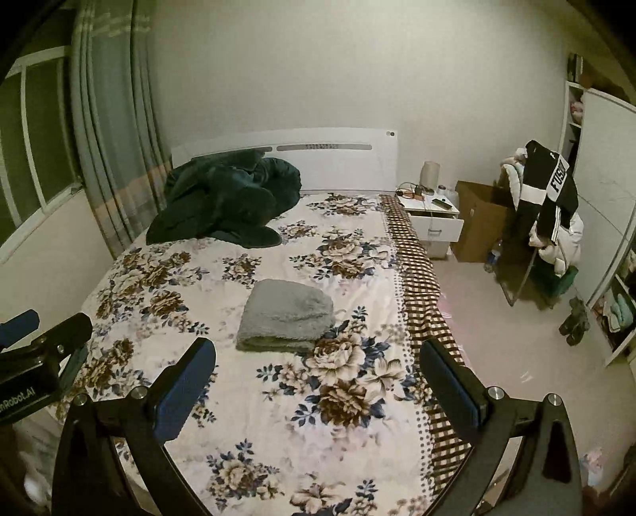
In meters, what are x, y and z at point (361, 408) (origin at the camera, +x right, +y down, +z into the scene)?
(0.122, 0.384, 0.610)

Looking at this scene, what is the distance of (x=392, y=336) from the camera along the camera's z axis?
800 millimetres

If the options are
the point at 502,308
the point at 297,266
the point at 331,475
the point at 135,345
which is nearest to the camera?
the point at 331,475

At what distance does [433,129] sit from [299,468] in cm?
228.9

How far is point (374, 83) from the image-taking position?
144.5cm

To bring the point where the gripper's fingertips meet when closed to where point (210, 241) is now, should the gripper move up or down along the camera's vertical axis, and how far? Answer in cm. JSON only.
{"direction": "up", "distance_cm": 20.1}

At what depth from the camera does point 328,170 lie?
1.833 meters

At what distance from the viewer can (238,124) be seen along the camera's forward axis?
1.634 metres

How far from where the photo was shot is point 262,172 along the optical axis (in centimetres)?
147.6

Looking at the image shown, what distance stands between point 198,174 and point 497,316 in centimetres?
236.4

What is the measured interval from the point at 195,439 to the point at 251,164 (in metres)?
1.495

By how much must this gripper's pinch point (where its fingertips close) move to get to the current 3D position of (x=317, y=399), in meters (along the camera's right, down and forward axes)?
(-0.006, 0.328, 0.507)

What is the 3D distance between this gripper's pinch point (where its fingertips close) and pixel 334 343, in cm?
68.8

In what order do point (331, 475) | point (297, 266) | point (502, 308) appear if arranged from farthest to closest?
point (502, 308)
point (297, 266)
point (331, 475)

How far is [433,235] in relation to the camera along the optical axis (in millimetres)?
1767

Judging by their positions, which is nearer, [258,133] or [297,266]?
[297,266]

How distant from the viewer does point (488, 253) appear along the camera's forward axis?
1.854m

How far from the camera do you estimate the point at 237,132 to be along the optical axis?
167.4 cm

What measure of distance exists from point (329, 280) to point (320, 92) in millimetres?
1463

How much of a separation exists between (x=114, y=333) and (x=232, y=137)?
163.1cm

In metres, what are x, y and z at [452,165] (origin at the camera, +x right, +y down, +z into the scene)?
(1.206, -0.954, 1.831)

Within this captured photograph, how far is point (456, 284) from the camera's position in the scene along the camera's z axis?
69.64 inches

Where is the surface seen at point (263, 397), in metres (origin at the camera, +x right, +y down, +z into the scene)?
(-0.160, 0.364, 0.637)

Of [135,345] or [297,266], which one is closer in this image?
[135,345]

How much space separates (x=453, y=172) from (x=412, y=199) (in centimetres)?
57.2

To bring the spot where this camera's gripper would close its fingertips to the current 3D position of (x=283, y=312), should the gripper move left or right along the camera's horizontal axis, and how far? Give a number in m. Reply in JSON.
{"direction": "left", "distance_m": 0.117}

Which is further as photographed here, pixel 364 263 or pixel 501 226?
pixel 501 226
